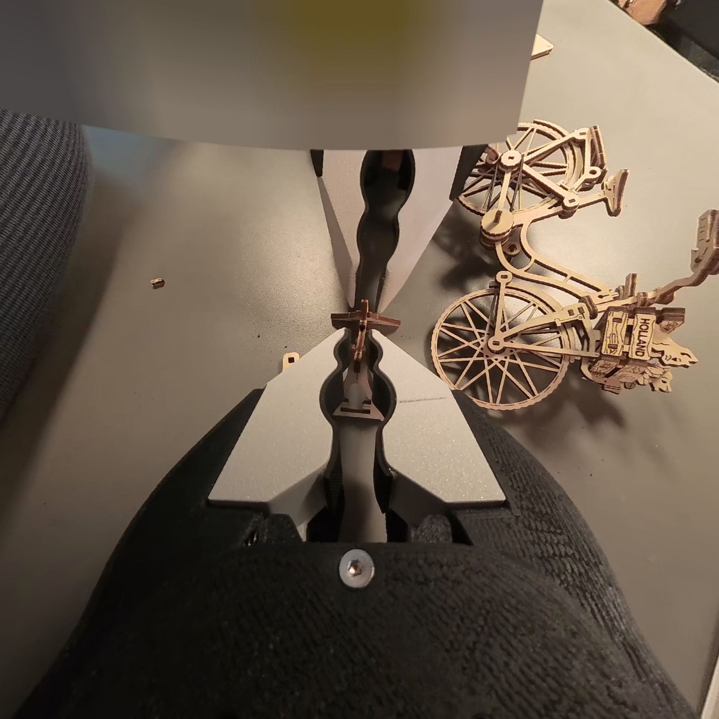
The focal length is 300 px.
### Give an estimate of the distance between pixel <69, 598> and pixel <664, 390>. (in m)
around 0.28 metres

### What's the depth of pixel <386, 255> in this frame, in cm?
around 19 centimetres

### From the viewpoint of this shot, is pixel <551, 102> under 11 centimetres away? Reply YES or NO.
NO

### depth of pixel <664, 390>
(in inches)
around 6 inches

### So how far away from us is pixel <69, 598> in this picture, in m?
around 0.12 metres

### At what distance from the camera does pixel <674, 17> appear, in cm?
around 35 centimetres

